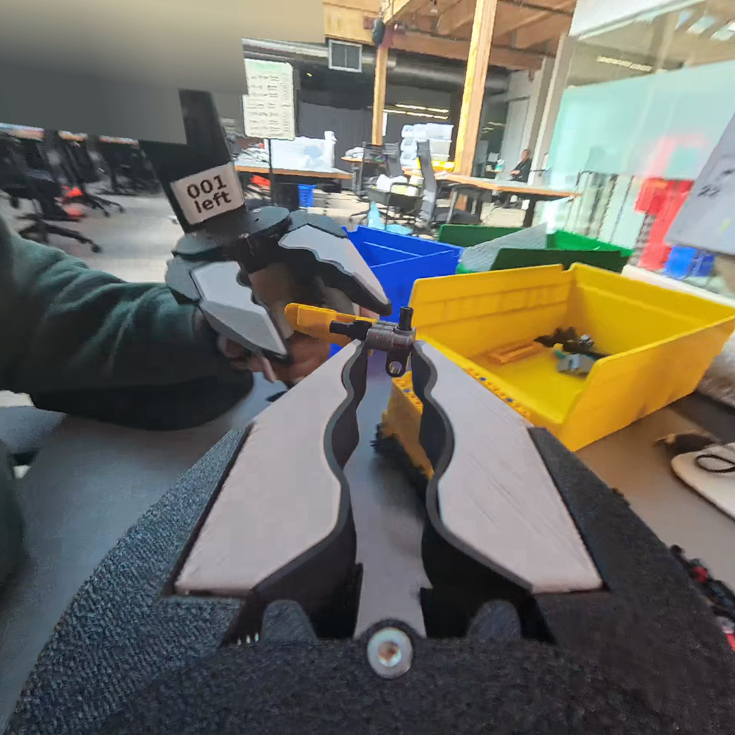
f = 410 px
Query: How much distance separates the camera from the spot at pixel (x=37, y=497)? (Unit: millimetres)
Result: 280
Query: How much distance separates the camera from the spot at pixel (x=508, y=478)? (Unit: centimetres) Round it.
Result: 8
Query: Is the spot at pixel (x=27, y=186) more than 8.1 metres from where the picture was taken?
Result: No
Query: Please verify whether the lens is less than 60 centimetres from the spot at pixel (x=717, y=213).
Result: Yes
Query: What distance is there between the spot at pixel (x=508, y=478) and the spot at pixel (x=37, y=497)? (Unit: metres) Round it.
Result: 0.32
